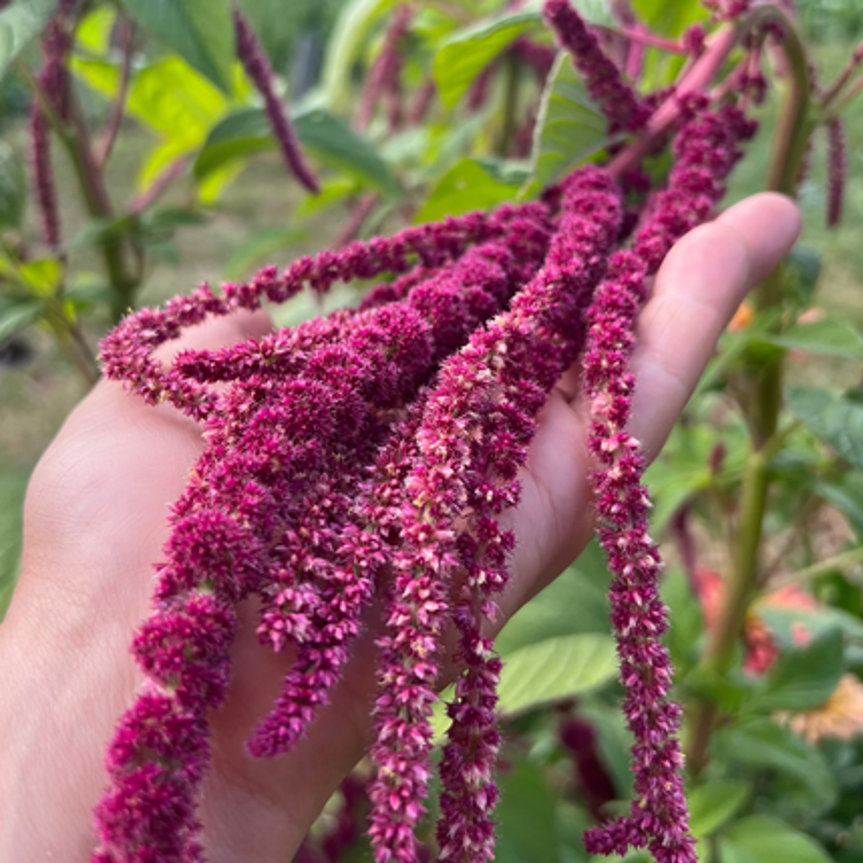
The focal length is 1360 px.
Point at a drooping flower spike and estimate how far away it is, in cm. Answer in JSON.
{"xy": [272, 101], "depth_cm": 50.6}
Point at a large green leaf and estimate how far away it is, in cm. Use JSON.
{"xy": [312, 139], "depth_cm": 56.5}
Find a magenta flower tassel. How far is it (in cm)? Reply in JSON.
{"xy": [43, 129], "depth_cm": 54.1}
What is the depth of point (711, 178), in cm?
45.6
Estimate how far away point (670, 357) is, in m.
0.458
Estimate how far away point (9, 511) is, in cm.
49.7
